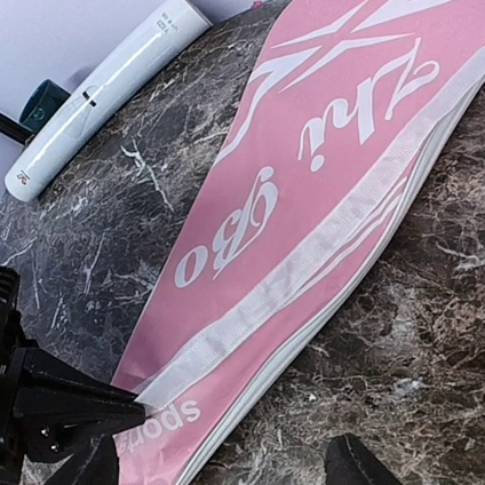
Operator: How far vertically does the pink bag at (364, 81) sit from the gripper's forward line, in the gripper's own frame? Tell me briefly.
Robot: Estimate: 9.3 cm up.
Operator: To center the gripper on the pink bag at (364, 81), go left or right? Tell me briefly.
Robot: Hmm, right.
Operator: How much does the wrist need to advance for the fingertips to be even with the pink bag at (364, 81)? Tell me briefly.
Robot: Looks like 20.9 cm.
